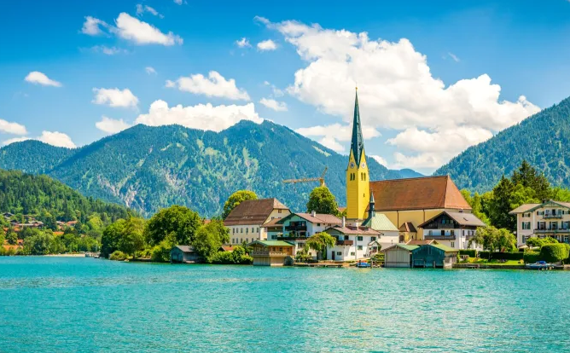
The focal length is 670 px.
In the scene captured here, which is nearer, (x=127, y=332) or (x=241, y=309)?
(x=127, y=332)

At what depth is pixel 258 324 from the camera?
38292 mm

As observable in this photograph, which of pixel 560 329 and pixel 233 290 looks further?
pixel 233 290

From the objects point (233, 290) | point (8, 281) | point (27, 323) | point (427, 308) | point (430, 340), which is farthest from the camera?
point (8, 281)

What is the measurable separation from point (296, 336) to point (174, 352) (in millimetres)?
7048

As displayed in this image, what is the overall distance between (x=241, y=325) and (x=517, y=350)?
14948 millimetres

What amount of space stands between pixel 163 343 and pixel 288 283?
3880cm

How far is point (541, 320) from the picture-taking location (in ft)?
131

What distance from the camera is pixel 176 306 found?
4771 cm

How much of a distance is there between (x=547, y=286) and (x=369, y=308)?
85.7 feet

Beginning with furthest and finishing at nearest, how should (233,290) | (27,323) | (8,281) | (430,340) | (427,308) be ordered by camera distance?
(8,281), (233,290), (427,308), (27,323), (430,340)

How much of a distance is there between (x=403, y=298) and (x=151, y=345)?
2663 cm

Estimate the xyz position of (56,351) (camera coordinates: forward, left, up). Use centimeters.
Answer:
(3001, 1021, -784)

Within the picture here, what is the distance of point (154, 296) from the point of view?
55.7 metres

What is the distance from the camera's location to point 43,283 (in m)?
74.9

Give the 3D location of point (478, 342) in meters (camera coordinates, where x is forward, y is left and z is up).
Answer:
(32.46, -9.31, -8.00)

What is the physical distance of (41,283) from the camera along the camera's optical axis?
2947 inches

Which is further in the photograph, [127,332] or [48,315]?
[48,315]

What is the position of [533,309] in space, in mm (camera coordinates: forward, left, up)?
(45028, -16602, -8921)

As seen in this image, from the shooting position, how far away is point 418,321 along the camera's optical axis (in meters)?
39.8

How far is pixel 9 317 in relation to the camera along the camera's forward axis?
138ft

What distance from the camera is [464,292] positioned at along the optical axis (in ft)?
190

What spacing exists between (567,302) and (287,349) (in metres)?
27.7
